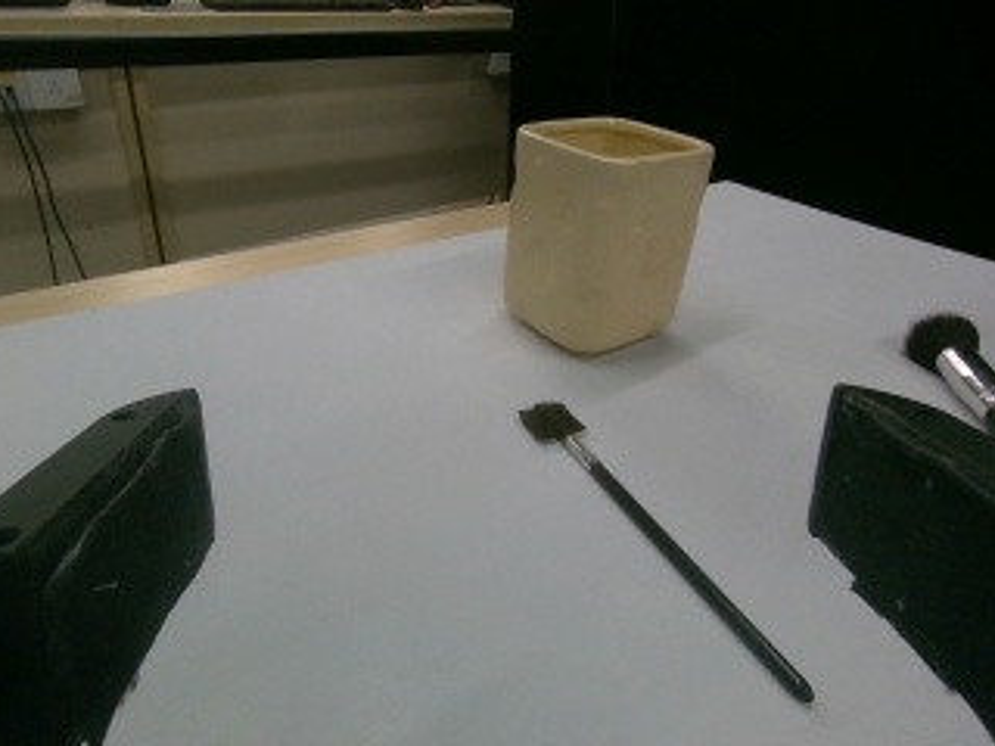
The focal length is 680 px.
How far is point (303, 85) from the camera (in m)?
1.515
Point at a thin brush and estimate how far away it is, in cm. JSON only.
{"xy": [666, 545], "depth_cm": 25.0}
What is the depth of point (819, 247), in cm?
53.5
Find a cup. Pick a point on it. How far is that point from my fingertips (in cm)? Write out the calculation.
Where the fingertips would meet: at (502, 418), depth: about 11.4 cm
Cup: at (604, 234), depth: about 32.6 cm
Forward = object depth - fingertip depth = 32.6 - 11.4 = 21.2 cm
Right of the fingertips: about 6.7 cm
Down from the fingertips: about -7.5 cm
Straight-line distance = sqrt(forward^2 + right^2 + down^2) = sqrt(21.2^2 + 6.7^2 + (-7.5)^2) = 23.5 cm
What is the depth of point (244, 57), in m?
1.043
